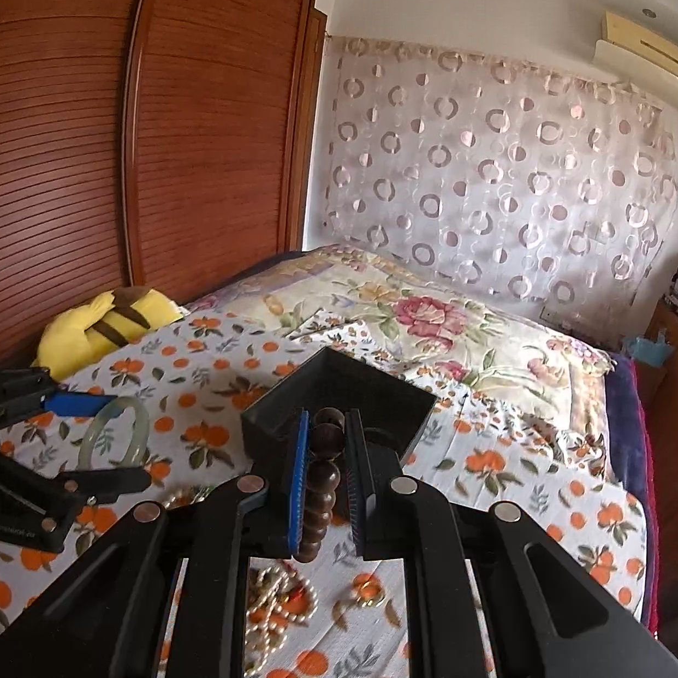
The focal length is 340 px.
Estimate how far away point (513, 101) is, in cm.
133.0
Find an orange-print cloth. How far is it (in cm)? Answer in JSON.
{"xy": [198, 371], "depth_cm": 38.3}
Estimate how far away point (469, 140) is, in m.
1.58
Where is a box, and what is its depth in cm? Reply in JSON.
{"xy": [332, 378], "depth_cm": 35.0}
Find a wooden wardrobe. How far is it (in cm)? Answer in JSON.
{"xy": [93, 129], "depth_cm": 57.4}
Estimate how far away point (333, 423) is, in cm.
11.6
